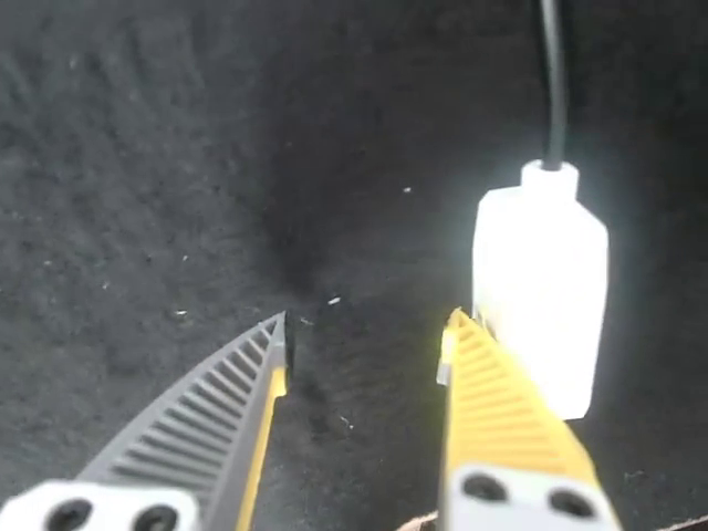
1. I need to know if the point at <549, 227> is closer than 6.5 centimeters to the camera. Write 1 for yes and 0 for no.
0
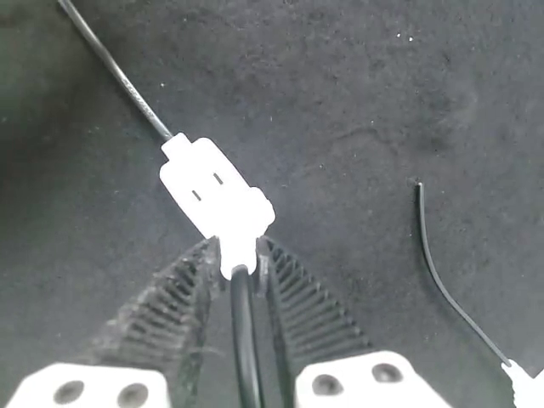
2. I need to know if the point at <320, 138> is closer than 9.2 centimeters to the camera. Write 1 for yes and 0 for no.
0
